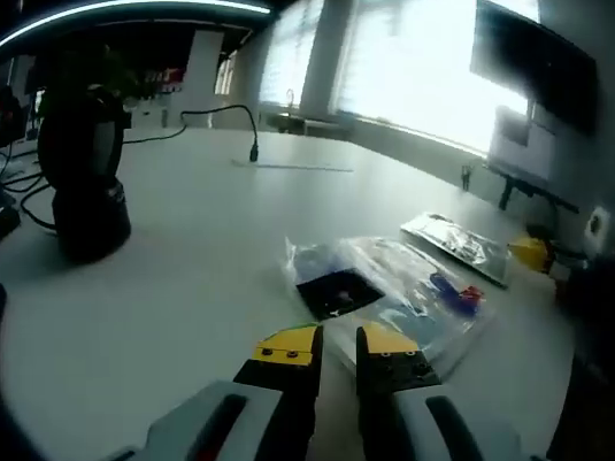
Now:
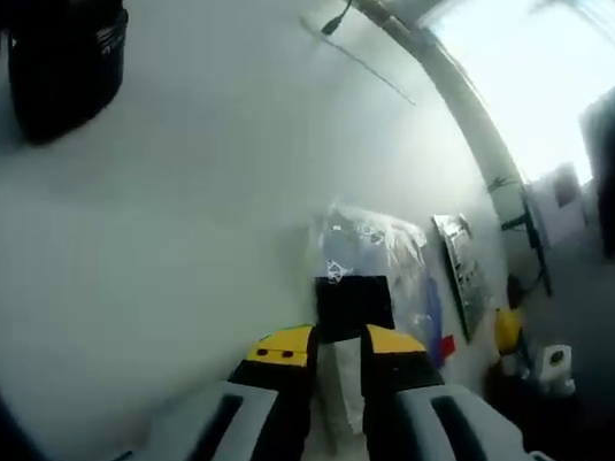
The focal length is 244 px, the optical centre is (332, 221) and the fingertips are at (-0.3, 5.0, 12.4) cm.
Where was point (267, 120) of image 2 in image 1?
[232, 222]
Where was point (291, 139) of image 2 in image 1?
[252, 226]
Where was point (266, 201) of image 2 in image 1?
[243, 259]
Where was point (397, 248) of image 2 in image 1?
[364, 252]
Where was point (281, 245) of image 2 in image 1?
[262, 278]
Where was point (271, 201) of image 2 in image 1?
[247, 258]
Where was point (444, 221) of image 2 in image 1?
[411, 223]
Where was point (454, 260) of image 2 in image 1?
[439, 242]
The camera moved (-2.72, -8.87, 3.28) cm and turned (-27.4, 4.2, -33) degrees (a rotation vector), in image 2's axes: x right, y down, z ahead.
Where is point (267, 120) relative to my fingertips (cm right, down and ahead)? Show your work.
Match in image 1: (232, 222)
Lens distortion: small
With the camera's turn undone = (232, 222) rotated by (27.4, -4.2, 33) degrees = (247, 22)
Shift in y = 22 − 120 = -98 px
Pixels from centre = 22 − 221 = -199 px
Depth = (focal length × move down − pixels from centre × move ahead) ÷ shift = (244 × (-8.87) − (-199) × 3.28) ÷ (-98) = (-2164.28 − (-652.72)) ÷ (-98) = -1511.56 ÷ (-98) = 15.4 cm
Right of the camera ≈ -4.5 cm
Down from the camera ≈ -7.0 cm
From the fingertips = (right, down, depth) − fingertips = (-4.5, -7.0, 15.4) − (-0.3, 5.0, 12.4) = (-4.2, -12.0, 3.0) cm
If I closed now, would that point be between the fingertips? no
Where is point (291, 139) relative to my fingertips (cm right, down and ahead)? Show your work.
Match in image 1: (252, 226)
Lens distortion: small
With the camera's turn undone = (252, 226) rotated by (27.4, -4.2, 33) degrees = (267, 43)
Shift in y = 43 − 139 = -96 px
Pixels from centre = 43 − 221 = -178 px
Depth = (focal length × move down − pixels from centre × move ahead) ÷ shift = (244 × (-8.87) − (-178) × 3.28) ÷ (-96) = (-2164.28 − (-583.84)) ÷ (-96) = -1580.44 ÷ (-96) = 16.5 cm
Right of the camera ≈ -2.9 cm
Down from the camera ≈ -5.8 cm
From the fingertips = (right, down, depth) − fingertips = (-2.9, -5.8, 16.5) − (-0.3, 5.0, 12.4) = (-2.6, -10.8, 4.1) cm
If I closed now, would that point be between the fingertips? no
